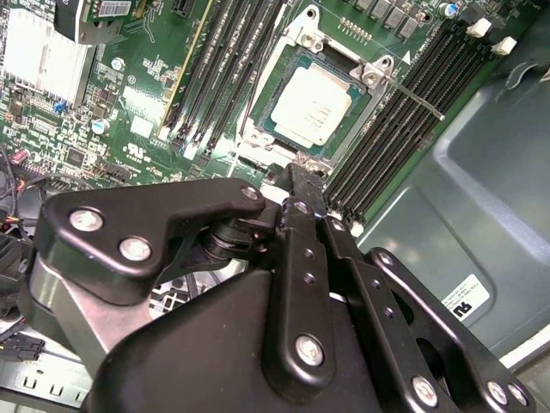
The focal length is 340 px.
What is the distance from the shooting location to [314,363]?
0.061 metres

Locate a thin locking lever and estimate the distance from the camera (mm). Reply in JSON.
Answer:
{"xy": [415, 98], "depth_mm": 223}

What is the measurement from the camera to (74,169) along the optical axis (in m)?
0.252

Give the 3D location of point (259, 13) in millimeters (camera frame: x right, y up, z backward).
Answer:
(-8, 113, -199)

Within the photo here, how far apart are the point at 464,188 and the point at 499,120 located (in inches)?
1.81

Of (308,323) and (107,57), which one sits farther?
(107,57)

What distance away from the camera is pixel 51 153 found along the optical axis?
245 millimetres

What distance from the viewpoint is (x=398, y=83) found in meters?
0.220

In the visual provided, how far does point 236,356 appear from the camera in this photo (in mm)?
62

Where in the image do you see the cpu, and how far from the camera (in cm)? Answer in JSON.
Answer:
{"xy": [314, 103], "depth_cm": 21.9}

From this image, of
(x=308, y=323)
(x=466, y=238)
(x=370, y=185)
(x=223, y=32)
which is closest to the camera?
(x=308, y=323)

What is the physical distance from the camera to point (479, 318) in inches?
6.09

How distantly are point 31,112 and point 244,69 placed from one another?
0.491 feet

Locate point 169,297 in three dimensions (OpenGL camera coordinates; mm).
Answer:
(-89, -79, -290)

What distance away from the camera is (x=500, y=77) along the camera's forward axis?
21.2cm

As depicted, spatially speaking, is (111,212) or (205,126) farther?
(205,126)

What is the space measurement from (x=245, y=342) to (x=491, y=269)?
0.473 feet

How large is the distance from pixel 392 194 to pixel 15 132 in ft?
0.908

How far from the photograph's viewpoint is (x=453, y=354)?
93mm
